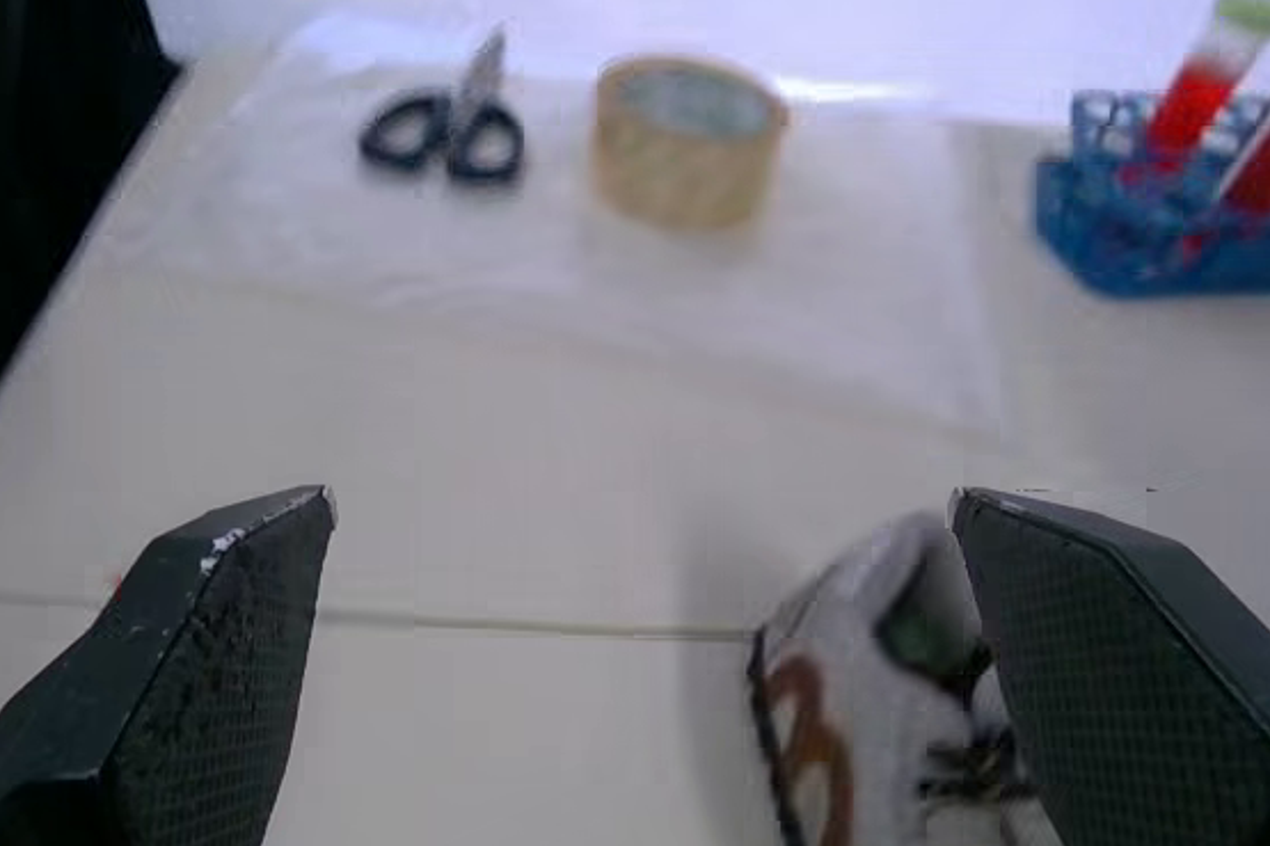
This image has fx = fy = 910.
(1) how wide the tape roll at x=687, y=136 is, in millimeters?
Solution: 86 millimeters.
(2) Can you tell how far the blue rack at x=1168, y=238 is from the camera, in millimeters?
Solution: 419 millimeters.
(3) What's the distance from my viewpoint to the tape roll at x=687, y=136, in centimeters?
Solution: 40.3 centimeters.
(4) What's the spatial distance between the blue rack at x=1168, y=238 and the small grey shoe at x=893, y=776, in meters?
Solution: 0.349 meters.
